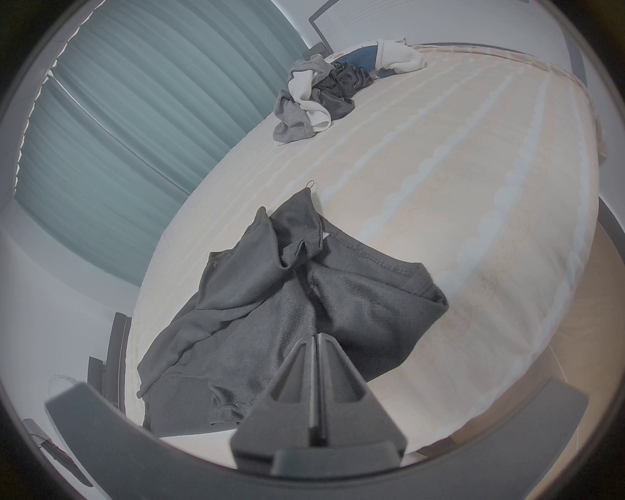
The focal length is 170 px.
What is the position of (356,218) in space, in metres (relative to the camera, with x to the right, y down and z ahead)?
(0.042, -0.030, 0.155)

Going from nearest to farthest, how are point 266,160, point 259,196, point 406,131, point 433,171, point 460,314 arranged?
1. point 460,314
2. point 433,171
3. point 406,131
4. point 259,196
5. point 266,160

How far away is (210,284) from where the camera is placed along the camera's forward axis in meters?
0.215

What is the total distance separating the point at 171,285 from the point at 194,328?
283mm

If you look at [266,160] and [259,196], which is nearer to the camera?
[259,196]

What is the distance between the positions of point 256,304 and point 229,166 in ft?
2.435

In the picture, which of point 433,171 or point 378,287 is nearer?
point 378,287

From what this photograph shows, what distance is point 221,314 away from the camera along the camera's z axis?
0.555ft

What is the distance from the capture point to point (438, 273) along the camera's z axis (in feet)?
0.313

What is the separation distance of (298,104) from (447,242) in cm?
42.8

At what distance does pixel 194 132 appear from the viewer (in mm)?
1054

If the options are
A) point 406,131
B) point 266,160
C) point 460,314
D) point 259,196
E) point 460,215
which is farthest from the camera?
point 266,160

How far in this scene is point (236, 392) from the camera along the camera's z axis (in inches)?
4.33

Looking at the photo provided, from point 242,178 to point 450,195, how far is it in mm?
465

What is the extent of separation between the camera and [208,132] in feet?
3.631

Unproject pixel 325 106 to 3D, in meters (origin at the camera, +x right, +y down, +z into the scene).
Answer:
(0.029, -0.302, 0.289)

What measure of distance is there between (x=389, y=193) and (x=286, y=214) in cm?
11.4

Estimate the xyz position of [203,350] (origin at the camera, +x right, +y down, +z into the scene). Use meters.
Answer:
(-0.140, 0.130, 0.176)

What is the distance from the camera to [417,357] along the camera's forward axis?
80 mm

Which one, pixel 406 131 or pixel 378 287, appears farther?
pixel 406 131

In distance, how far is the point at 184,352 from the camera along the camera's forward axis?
0.195 meters

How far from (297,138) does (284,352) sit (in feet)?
1.290

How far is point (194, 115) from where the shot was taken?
96.8 centimetres
